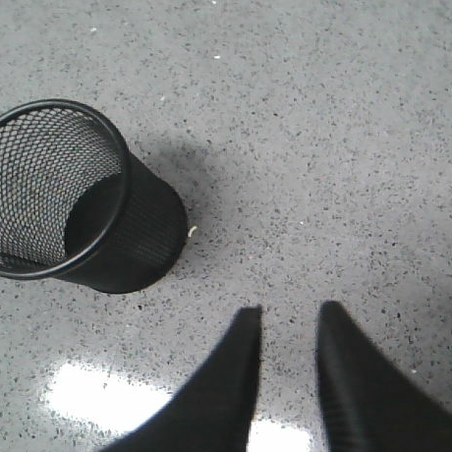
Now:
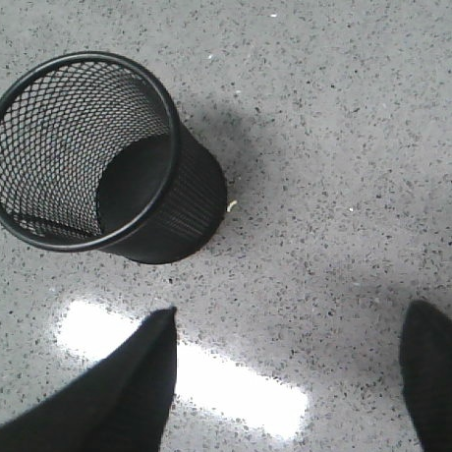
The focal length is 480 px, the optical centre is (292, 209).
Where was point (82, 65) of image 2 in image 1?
[39, 112]
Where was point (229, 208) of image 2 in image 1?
[190, 234]
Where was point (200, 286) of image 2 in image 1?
[168, 309]
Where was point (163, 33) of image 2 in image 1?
[118, 82]
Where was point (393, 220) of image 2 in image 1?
[341, 229]
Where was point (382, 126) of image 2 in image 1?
[323, 145]
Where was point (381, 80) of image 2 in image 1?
[318, 105]
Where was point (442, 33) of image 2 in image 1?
[368, 59]
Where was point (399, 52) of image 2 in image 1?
[331, 79]
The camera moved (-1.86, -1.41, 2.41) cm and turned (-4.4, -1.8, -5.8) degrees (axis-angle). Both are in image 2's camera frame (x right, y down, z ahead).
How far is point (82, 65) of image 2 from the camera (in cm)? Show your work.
In image 1: (39, 112)
Lens distortion: small
With the camera's turn undone = (39, 112) rotated by (4.4, 1.8, 5.8) degrees = (66, 50)
Parallax in x = 66 - 82 = -16 px
Pixels from centre = 66 - 292 = -226 px
Depth = (focal length × move right - pixels from centre × move ahead) / parallax = (480 × (-1.86) - (-226) × 2.41) / (-16) = (-892.8 - (-544.66)) / (-16) = -348.14 / (-16) = 21.8 cm
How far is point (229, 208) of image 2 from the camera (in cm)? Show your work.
In image 1: (190, 234)
Lens distortion: small
With the camera's turn undone = (190, 234) rotated by (4.4, 1.8, 5.8) degrees = (206, 188)
Parallax in x = 206 - 229 = -23 px
Pixels from centre = 206 - 292 = -86 px
Depth = (focal length × move right - pixels from centre × move ahead) / parallax = (480 × (-1.86) - (-86) × 2.41) / (-23) = (-892.8 - (-207.26)) / (-23) = -685.54 / (-23) = 29.8 cm
